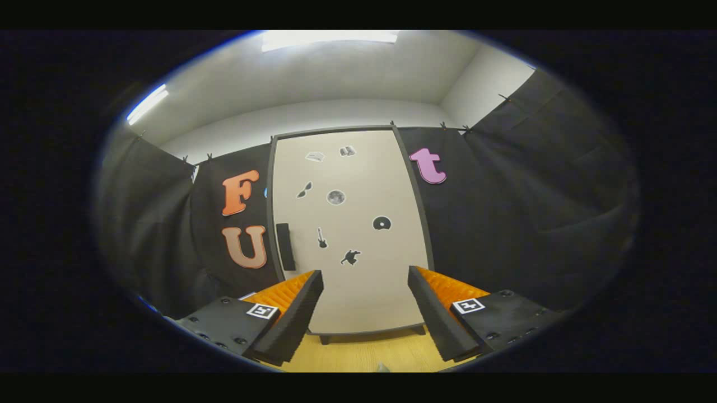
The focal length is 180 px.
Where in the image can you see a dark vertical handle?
(285,246)

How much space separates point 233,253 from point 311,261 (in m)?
0.808

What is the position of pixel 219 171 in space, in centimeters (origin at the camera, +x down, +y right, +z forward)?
(-30.2, -101.2, 97.9)

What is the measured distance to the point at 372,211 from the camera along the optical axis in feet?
1.473

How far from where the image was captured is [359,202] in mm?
454

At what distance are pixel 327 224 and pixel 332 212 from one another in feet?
0.116

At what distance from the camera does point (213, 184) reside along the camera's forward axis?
950 millimetres

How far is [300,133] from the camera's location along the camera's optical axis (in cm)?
50.9

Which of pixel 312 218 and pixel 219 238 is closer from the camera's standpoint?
pixel 312 218

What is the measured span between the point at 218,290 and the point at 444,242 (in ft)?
4.860

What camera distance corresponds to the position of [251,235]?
0.901m

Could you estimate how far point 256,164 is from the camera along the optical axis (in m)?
1.003

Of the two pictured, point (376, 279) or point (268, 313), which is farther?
point (376, 279)

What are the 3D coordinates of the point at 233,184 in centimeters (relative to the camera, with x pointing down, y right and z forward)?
(-17.5, -82.5, 95.9)

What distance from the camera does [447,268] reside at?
94.1 cm

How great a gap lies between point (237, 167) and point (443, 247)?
142.1 cm

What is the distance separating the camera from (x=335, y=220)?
44.4cm

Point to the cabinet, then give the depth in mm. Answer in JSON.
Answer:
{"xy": [349, 235], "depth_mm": 436}

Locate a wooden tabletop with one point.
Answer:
(364, 353)

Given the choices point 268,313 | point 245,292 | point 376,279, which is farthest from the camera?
point 245,292
